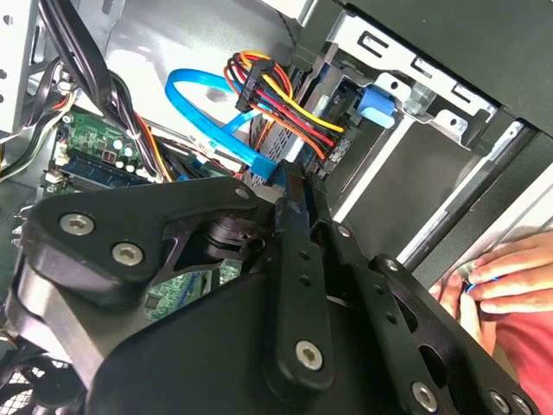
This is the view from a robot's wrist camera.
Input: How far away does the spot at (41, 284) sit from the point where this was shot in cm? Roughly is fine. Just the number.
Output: 7
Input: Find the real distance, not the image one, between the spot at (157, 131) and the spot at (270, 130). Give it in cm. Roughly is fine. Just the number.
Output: 13
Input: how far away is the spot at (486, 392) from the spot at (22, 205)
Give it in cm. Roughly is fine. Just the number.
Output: 35
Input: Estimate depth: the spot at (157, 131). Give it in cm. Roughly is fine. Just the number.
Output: 31
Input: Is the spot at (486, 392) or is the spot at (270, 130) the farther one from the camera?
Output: spot at (270, 130)
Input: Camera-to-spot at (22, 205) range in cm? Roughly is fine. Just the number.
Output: 30
